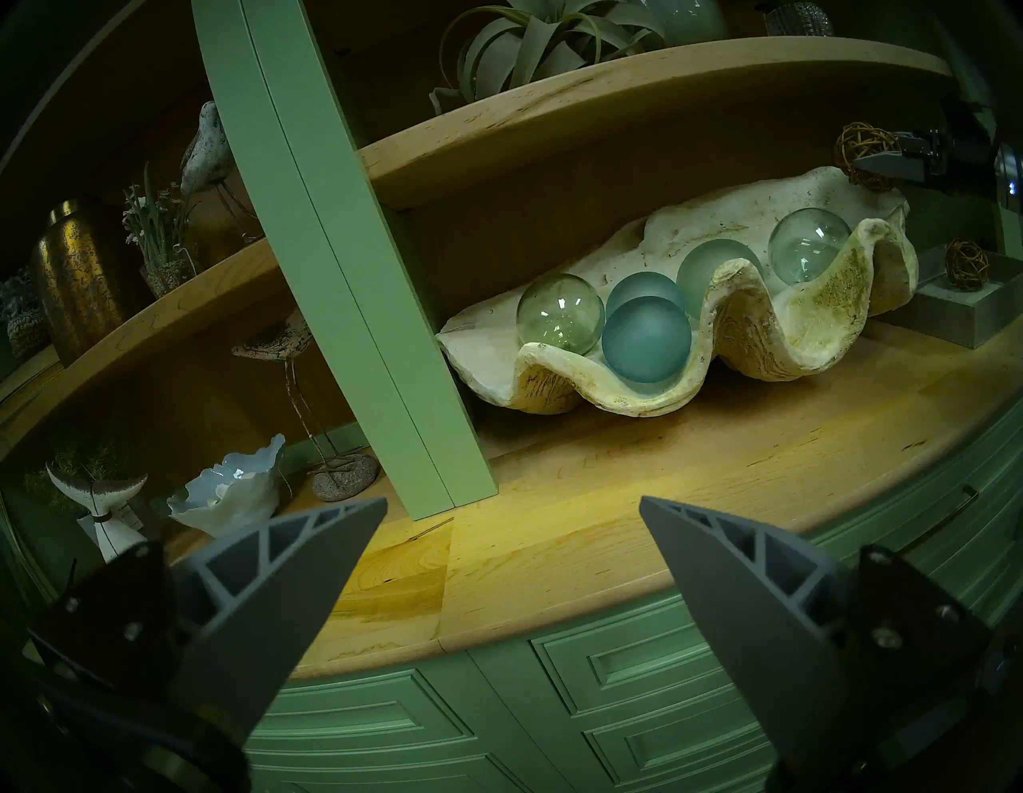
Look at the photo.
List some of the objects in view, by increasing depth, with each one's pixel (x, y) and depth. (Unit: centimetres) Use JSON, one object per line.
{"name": "giant clam shell", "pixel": [765, 328], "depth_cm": 28.6}
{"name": "green air plant", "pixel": [529, 41], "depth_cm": 31.7}
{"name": "glass ball", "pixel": [647, 339], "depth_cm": 36.2}
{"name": "glass ball", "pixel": [803, 245], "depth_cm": 37.0}
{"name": "shorebird figurine", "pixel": [207, 162], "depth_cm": 37.6}
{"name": "small potted plant", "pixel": [157, 222], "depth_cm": 39.7}
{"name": "glass ball", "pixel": [695, 271], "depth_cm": 40.2}
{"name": "glass ball", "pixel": [563, 311], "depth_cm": 43.3}
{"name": "glass ball", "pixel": [642, 283], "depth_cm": 43.8}
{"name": "white ruffled bowl", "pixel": [240, 491], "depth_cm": 47.5}
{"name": "shorebird figurine", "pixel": [339, 477], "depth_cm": 52.9}

